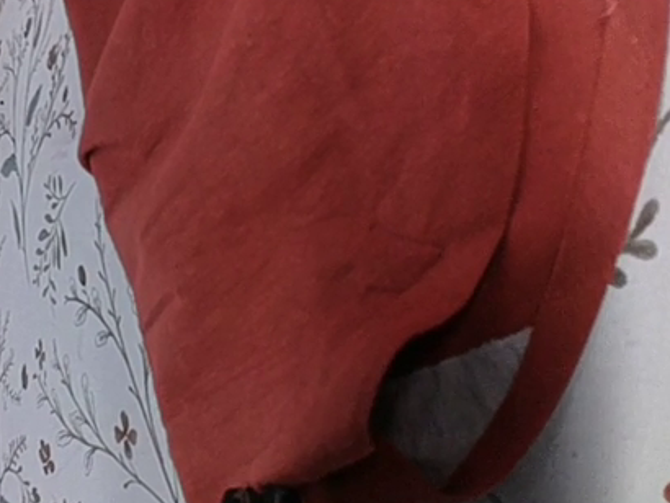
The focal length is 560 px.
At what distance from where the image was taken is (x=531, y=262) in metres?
0.080

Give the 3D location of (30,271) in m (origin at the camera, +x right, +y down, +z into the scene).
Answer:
(-0.129, 0.010, 0.213)

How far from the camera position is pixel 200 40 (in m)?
0.118

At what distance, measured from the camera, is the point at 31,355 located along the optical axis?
0.693 feet

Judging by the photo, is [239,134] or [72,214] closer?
[239,134]

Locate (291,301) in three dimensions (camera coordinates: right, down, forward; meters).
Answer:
(-0.008, 0.009, 0.104)

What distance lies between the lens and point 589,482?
7.3 centimetres

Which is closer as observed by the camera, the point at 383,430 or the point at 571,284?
the point at 571,284

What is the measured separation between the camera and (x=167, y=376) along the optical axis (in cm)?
11.7

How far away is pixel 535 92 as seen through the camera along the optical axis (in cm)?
7.9

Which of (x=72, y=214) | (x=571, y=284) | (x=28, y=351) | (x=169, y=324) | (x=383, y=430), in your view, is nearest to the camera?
(x=571, y=284)

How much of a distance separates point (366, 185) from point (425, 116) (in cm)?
1.6

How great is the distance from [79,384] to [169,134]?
0.109 metres

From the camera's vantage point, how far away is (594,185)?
74 millimetres

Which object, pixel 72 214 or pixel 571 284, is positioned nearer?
pixel 571 284

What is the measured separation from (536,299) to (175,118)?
8.6 cm

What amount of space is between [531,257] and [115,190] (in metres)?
0.099

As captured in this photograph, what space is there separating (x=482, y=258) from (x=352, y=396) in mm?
33

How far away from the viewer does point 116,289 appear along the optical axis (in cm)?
16.0

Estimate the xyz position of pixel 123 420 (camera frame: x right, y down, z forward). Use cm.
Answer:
(-6.4, 5.3, 15.8)

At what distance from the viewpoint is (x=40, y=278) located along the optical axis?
0.206 meters

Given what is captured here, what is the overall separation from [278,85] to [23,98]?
0.194 m

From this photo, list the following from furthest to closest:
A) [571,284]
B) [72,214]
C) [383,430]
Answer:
1. [72,214]
2. [383,430]
3. [571,284]
